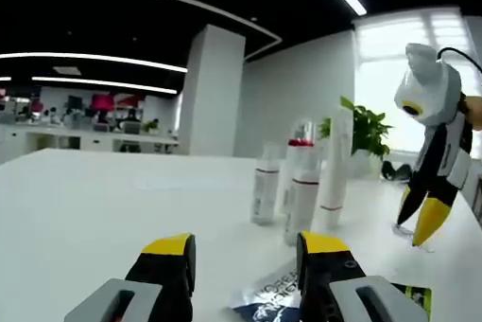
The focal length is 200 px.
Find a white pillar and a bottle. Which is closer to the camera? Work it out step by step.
White pillar: at (214, 79), depth: about 281.0 cm
Bottle: at (267, 165), depth: about 28.4 cm
Comparison: 28.4 < 281.0
Closer: bottle
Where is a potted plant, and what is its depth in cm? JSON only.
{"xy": [369, 150], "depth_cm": 79.3}
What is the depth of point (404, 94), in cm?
16.0
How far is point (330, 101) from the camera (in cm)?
235.9
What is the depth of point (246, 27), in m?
2.794
